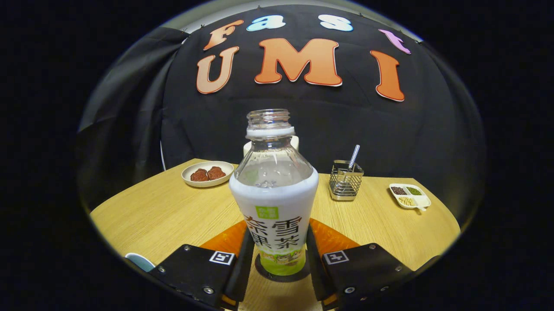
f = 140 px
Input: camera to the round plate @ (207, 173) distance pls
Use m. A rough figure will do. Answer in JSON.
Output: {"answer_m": 0.41}
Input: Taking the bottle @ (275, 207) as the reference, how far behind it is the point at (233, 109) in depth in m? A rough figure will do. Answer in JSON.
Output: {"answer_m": 0.48}
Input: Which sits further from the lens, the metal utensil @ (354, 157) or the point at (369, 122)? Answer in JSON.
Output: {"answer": "point at (369, 122)"}
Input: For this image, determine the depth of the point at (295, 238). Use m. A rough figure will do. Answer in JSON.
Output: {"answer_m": 0.09}
